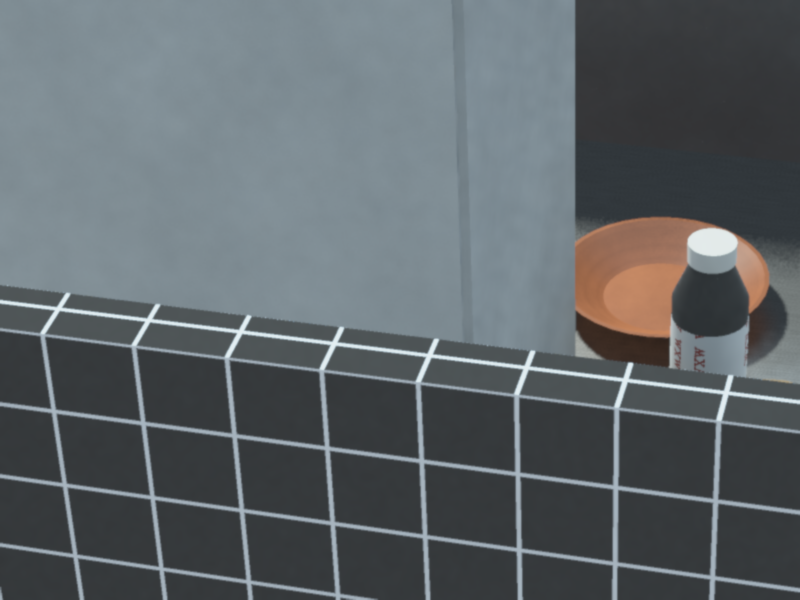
Operator: Straight-line distance, pixel (x=328, y=217) to the bottle at (x=710, y=308)? (in cm) Answer in JSON.
Robot: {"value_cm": 36}
Operator: Straight-line distance, pixel (x=586, y=308) to pixel (x=390, y=241)? (in cm) Answer in JSON.
Robot: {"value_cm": 45}
Operator: Straight-line distance, pixel (x=199, y=417) to pixel (x=727, y=218)? (in cm) Answer in JSON.
Robot: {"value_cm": 115}
Operator: Straight-line distance, pixel (x=713, y=151) to pixel (x=148, y=7)? (in cm) Answer in JSON.
Robot: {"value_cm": 86}
